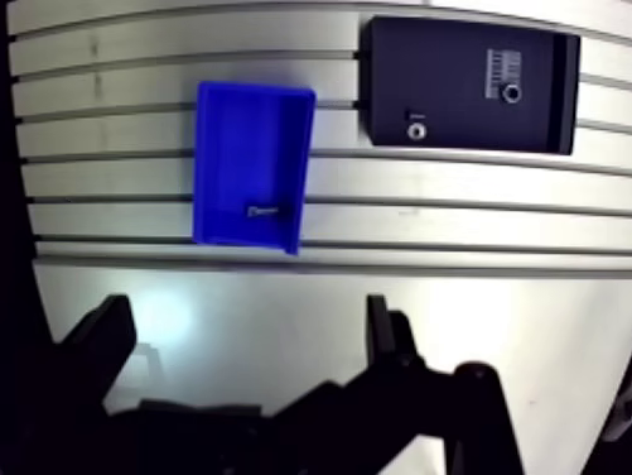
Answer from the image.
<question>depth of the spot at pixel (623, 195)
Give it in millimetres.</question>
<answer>478 millimetres</answer>
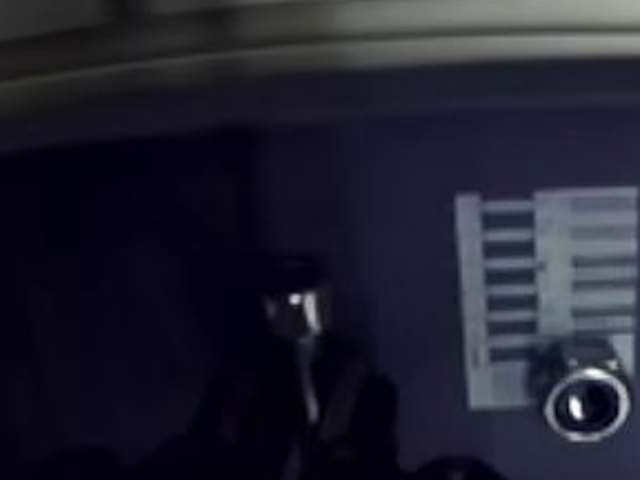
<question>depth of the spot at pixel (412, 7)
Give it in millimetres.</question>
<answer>158 millimetres</answer>
